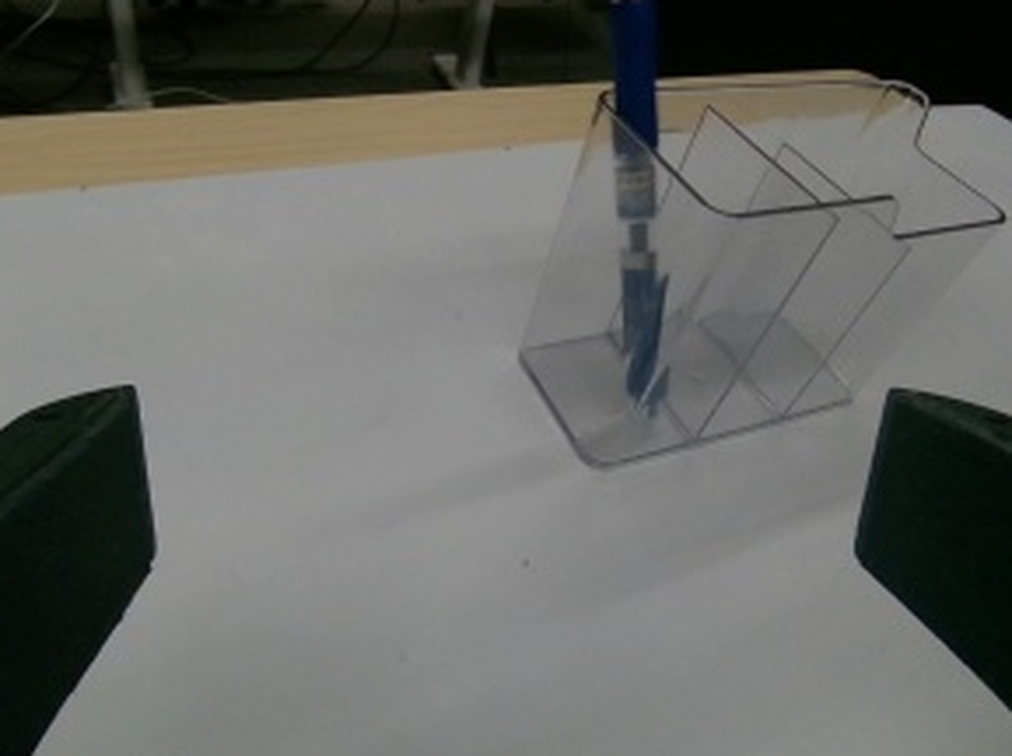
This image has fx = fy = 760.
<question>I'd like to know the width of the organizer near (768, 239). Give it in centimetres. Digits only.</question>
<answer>13.4</answer>
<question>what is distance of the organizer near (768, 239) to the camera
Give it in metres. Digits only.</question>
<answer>0.188</answer>
